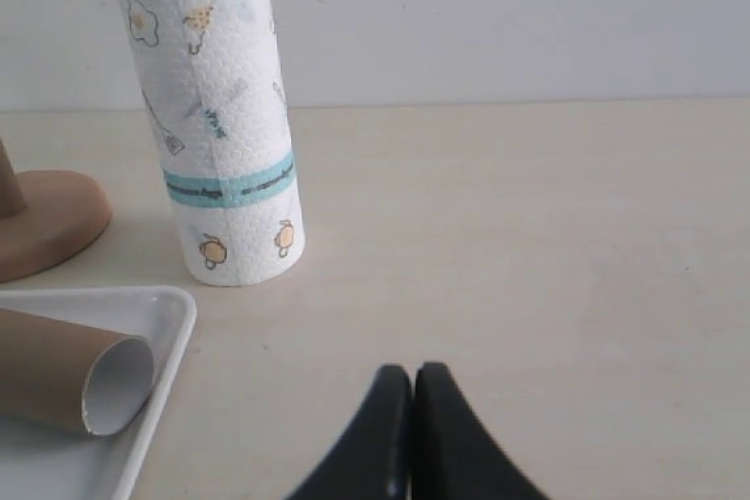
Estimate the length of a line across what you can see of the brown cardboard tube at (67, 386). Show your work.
Physical span ≈ 5.0 cm
Endpoints: (59, 428), (80, 325)
Span in pixels = √((80 − 59)² + (428 − 325)²) = 105 px
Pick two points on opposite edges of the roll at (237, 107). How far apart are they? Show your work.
Physical span ≈ 7.6 cm
Endpoints: (151, 122), (284, 100)
Span in pixels = √((284 − 151)² + (122 − 100)²) = 135 px
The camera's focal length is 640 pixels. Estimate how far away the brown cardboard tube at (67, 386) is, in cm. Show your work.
Depth = focal length × physical span ÷ span in pixels = 640 × 5.0 ÷ 105 = 30.5 cm
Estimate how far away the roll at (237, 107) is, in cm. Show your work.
Depth = focal length × physical span ÷ span in pixels = 640 × 7.6 ÷ 135 = 36.0 cm
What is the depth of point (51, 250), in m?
0.451
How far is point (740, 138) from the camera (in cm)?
58.5
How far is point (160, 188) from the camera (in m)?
0.538
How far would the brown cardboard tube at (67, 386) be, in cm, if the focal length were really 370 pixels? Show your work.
Depth = focal length × physical span ÷ span in pixels = 370 × 5.0 ÷ 105 = 17.6 cm
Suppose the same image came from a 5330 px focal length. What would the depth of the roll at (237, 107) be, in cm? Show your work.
Depth = focal length × physical span ÷ span in pixels = 5330 × 7.6 ÷ 135 = 300.1 cm
